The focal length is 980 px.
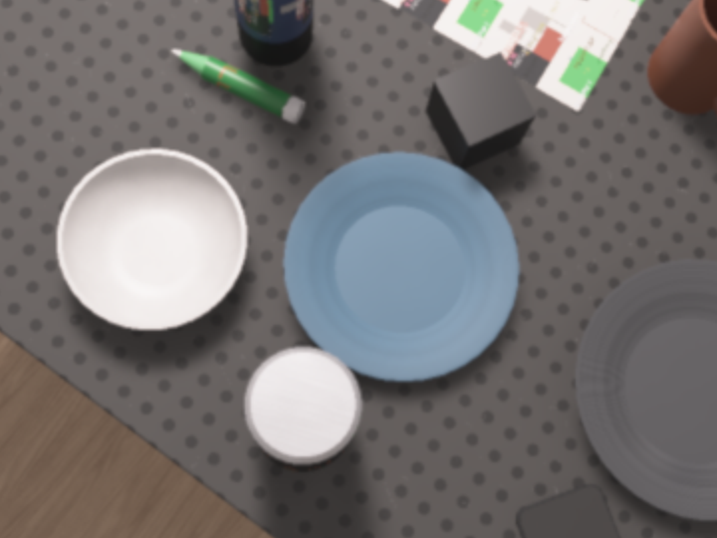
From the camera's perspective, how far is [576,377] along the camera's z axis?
2.363 feet

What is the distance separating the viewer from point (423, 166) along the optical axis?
760mm

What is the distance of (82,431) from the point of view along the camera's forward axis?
5.314 feet

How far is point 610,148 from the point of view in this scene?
791mm

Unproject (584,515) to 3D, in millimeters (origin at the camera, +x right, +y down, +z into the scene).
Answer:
(166, 180, 707)

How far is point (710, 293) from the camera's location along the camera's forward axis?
0.752 metres

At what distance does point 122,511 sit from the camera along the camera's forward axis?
1.590 metres

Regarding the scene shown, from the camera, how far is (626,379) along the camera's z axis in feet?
2.424

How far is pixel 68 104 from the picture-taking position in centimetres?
77.5
